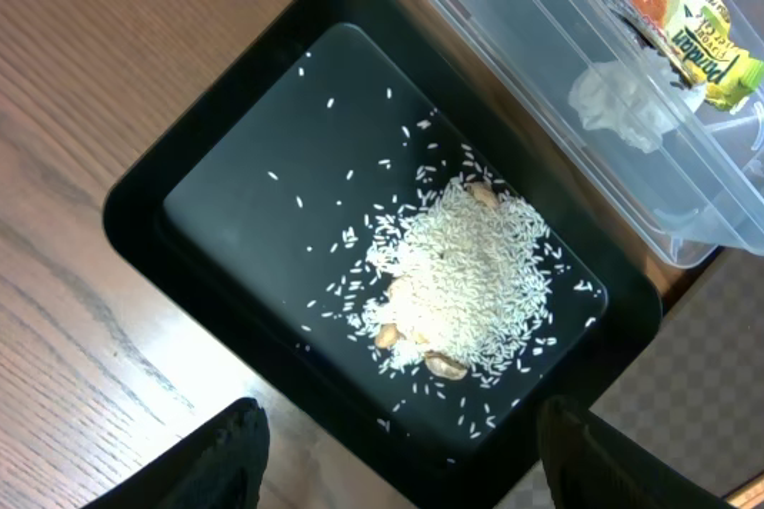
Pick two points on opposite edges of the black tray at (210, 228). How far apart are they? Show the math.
Actual size ≈ 20.2 cm
Edges: (270, 381), (509, 131)
Size in the image = √((509 − 270)² + (381 − 131)²) = 346 px
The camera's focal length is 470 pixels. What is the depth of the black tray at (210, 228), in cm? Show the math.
Distance = focal length × actual size / size in the image = 470 × 20.2 / 346 = 27.4 cm
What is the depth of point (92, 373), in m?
0.273
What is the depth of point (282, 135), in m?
0.270
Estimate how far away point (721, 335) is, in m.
0.317
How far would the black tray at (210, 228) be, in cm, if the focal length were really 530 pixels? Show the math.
Distance = focal length × actual size / size in the image = 530 × 20.2 / 346 = 30.9 cm
